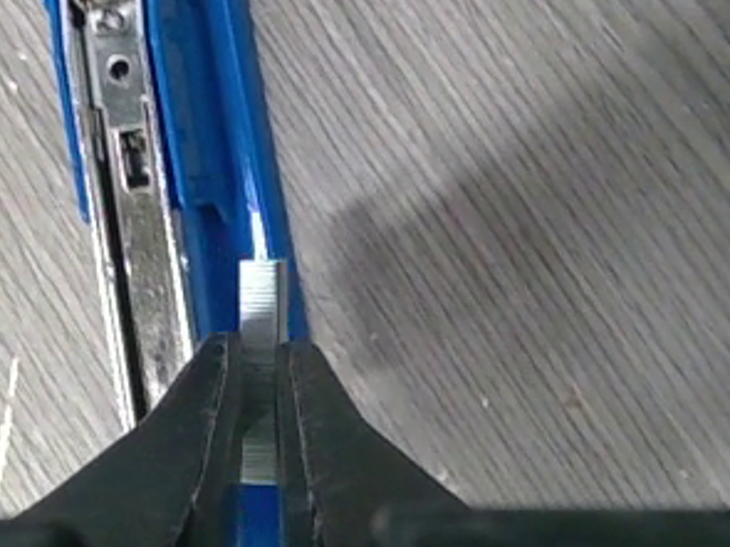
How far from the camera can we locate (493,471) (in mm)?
183

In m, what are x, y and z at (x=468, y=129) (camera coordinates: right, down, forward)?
(0.018, -0.026, 0.175)

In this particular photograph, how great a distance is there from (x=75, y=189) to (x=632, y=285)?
0.11 metres

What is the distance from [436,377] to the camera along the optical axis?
183 millimetres

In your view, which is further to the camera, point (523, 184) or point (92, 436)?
point (92, 436)

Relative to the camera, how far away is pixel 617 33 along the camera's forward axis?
0.17 meters

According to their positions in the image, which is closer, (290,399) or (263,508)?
(290,399)

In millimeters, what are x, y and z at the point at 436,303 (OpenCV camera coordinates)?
(13, 5, 181)

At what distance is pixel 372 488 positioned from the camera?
0.290ft

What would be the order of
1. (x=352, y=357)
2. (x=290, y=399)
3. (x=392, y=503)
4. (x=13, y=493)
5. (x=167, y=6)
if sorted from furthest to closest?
(x=13, y=493)
(x=352, y=357)
(x=167, y=6)
(x=290, y=399)
(x=392, y=503)

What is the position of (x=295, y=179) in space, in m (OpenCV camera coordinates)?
(-0.013, -0.018, 0.184)

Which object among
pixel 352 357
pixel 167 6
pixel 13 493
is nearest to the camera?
pixel 167 6

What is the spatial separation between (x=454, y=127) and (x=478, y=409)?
0.170ft

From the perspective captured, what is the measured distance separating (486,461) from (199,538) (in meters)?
0.11

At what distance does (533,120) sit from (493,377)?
0.05 metres

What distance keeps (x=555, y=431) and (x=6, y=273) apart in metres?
0.12

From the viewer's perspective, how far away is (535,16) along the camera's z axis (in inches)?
6.67

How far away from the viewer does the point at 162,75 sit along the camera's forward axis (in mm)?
159

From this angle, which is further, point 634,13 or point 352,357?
point 352,357

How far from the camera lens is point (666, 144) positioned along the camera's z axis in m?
0.17

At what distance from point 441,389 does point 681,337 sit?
0.04 meters

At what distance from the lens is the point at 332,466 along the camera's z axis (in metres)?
0.09

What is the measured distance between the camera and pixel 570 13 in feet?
0.55
